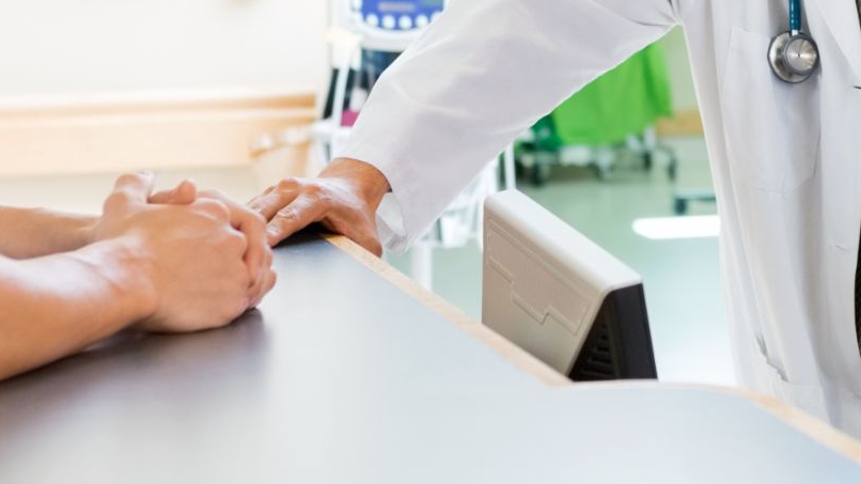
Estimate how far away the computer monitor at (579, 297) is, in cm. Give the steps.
Opposite edges: (481, 247), (655, 363)
Physical span ≈ 14.6 cm
Span in pixels = √((655 - 481)² + (363 - 247)²) = 209 px
Focal length ≈ 1960 px
Depth = focal length · physical span / span in pixels = 1960 · 14.6 / 209 = 136.9 cm
